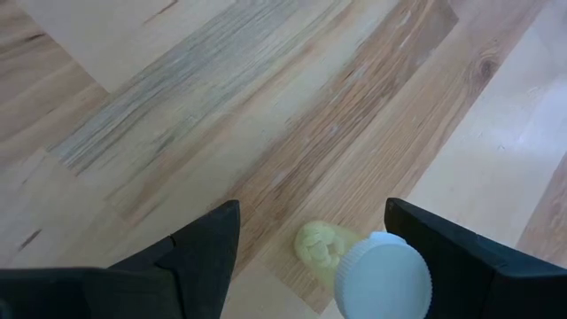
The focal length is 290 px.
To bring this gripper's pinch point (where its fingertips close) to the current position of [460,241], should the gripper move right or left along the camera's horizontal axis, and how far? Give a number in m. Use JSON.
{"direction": "right", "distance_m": 0.033}

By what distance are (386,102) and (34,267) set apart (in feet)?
0.549

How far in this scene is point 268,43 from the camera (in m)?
0.134

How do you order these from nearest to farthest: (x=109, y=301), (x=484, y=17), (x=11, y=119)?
(x=109, y=301)
(x=11, y=119)
(x=484, y=17)

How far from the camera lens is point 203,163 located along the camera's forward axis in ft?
0.393

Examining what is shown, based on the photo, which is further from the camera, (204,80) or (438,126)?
(438,126)

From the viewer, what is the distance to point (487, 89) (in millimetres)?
185

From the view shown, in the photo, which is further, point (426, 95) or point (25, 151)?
point (426, 95)

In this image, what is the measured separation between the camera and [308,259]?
0.418 feet

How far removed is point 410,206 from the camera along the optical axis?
9.6 cm

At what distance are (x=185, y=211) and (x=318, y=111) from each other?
3.00 inches

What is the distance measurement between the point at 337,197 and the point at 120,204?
94mm

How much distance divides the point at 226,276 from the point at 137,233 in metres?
0.044

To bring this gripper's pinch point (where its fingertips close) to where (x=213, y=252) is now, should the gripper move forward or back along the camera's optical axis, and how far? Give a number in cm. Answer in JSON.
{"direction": "back", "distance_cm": 3.2}

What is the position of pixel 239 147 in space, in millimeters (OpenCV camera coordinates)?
(-20, -6, 126)

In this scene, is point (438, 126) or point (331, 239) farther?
point (438, 126)

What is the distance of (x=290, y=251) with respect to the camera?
0.130m

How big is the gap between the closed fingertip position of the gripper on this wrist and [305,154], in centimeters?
3.5

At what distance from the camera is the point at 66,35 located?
0.106 meters

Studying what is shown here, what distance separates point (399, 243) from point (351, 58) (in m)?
0.109

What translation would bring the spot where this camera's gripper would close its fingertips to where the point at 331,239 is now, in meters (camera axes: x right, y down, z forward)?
(0.010, 0.015, 0.016)

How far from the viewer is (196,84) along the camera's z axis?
12.1 cm

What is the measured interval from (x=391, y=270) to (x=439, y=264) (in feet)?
0.053

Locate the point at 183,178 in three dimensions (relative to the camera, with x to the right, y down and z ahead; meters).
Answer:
(-0.042, 0.007, 0.117)

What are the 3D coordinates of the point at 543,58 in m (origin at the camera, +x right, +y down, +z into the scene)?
(0.189, -0.076, 0.209)

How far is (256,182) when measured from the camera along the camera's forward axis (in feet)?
0.417

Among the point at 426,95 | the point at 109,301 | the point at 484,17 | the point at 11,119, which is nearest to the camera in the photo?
the point at 109,301
